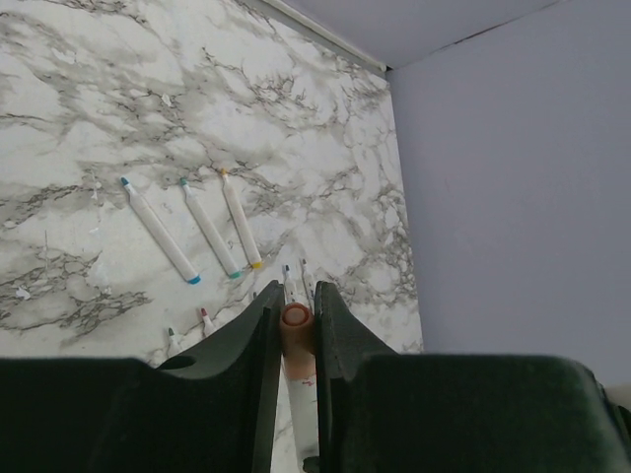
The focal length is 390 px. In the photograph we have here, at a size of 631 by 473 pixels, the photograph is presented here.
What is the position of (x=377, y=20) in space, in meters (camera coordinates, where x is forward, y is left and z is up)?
(0.625, -0.095, 0.361)

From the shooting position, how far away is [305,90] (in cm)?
54.0

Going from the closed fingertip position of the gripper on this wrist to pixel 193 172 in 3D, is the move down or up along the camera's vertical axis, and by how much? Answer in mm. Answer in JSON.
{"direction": "up", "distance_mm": 86}

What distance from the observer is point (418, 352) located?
75.1 centimetres

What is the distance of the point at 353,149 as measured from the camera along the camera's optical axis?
2.066 ft

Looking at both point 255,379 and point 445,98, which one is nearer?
point 255,379

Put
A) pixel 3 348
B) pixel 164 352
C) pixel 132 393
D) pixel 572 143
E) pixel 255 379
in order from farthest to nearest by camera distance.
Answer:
pixel 572 143 > pixel 164 352 > pixel 3 348 > pixel 255 379 > pixel 132 393

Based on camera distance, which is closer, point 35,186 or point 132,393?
point 132,393

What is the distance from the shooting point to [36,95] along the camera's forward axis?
0.276m

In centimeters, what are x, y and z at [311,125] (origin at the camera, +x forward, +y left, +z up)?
(54.4, 1.1, 16.3)

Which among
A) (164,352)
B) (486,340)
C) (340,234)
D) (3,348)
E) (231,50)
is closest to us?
(3,348)

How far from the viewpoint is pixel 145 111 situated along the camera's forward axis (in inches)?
13.51

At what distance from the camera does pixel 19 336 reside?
254 millimetres

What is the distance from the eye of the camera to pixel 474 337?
748 millimetres

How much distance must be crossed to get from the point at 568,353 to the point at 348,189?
474 millimetres

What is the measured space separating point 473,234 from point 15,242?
69.4 centimetres

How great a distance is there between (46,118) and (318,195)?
0.329 metres

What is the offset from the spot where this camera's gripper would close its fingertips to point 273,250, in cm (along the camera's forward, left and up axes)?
(30.7, 4.6, 0.8)

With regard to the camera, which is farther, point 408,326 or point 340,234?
point 408,326

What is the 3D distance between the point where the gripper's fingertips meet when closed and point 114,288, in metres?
0.222

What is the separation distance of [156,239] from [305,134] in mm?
270

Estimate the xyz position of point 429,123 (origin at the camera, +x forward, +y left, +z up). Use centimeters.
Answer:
(77.5, -22.2, 23.7)

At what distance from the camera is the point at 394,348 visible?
67.4cm

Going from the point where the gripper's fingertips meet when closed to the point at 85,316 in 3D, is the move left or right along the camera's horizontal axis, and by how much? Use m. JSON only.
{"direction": "left", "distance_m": 0.168}

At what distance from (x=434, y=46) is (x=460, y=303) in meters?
0.501

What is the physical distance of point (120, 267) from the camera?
12.26 inches

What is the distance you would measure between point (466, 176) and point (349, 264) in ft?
1.065
